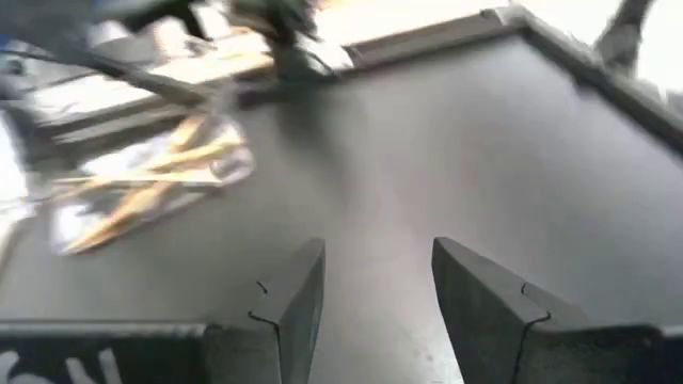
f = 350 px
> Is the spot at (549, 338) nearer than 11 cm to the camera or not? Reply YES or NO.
YES
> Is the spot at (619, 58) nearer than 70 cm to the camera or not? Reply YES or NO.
YES
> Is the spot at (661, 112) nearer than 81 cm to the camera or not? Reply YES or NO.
YES
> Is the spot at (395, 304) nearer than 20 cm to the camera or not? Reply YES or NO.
NO
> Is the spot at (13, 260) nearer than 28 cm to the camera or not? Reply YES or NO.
NO
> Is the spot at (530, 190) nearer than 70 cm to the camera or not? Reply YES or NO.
YES
